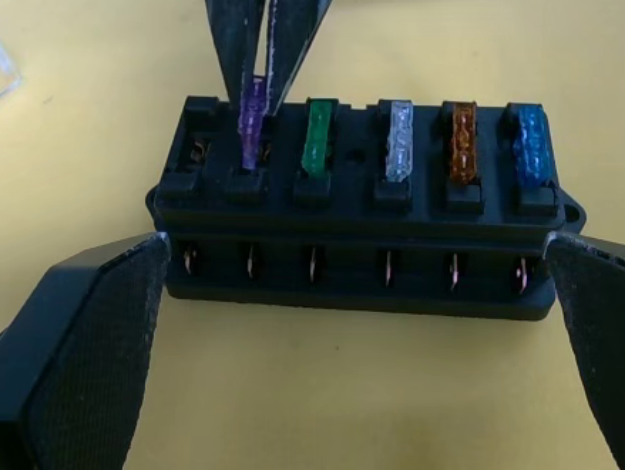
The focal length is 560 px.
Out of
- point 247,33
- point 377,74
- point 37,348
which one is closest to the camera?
point 37,348

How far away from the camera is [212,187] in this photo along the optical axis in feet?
0.41

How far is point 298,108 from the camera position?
0.14 meters

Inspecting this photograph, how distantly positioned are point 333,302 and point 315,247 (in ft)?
0.06

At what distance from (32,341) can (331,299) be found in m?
0.08

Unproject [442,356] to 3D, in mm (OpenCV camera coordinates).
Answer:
(30, 28, 131)

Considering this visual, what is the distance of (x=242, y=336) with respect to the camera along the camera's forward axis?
13.6 centimetres

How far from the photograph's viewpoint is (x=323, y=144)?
4.86 inches

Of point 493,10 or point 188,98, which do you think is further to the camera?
point 493,10

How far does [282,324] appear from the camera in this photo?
0.452ft

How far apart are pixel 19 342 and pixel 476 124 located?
102mm

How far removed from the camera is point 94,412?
0.07 m

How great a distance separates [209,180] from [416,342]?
2.40 inches

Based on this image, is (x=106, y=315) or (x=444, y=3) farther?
(x=444, y=3)

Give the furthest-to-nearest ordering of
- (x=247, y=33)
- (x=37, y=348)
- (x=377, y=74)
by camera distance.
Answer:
1. (x=377, y=74)
2. (x=247, y=33)
3. (x=37, y=348)

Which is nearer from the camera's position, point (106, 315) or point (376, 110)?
point (106, 315)

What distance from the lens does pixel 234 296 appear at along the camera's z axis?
0.14 metres

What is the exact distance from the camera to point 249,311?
140 mm

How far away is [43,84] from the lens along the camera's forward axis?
187mm

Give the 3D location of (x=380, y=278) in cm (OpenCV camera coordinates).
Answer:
(1.6, 1.0, 13.2)

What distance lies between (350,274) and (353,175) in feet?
0.08

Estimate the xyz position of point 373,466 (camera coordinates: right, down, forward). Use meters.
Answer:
(0.013, 0.047, 0.117)
